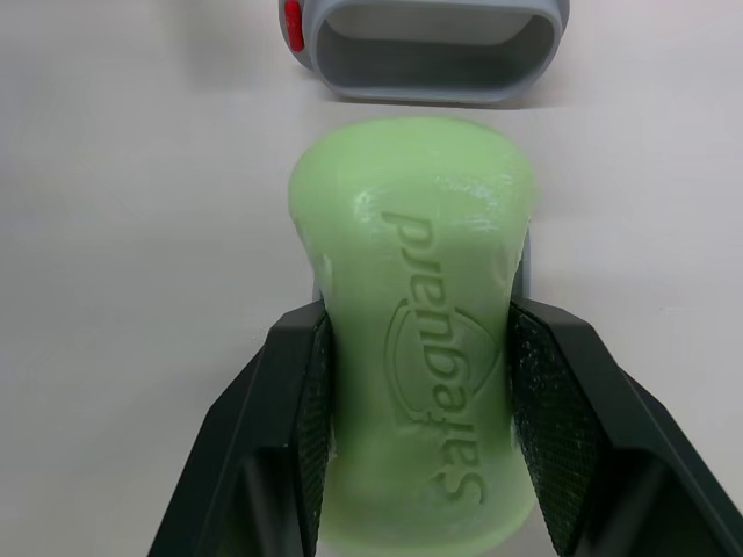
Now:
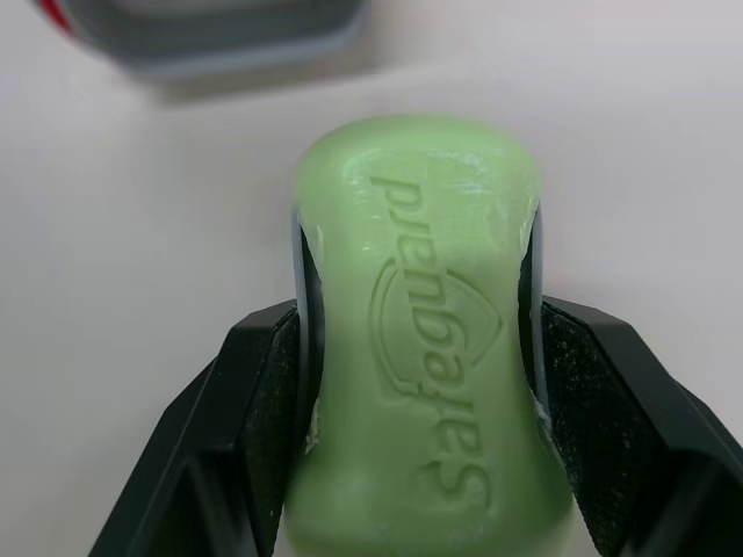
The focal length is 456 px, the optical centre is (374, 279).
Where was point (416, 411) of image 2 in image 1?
moved
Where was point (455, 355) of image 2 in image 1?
moved
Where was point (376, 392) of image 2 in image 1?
moved
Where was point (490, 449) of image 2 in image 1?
moved
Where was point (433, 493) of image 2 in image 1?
moved
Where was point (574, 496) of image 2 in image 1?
on the gripper
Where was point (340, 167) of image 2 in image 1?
moved
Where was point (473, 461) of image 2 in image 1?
moved
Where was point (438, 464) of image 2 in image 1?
moved
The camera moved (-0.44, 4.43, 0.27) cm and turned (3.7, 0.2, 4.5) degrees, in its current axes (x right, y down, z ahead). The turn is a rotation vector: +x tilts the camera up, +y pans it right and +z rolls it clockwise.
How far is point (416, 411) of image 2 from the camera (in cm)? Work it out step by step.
Match in image 1: it moved, so can't triangulate
Estimated depth ≈ 7.0 cm
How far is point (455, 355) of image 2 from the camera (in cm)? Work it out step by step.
Match in image 1: it moved, so can't triangulate
Estimated depth ≈ 7.3 cm
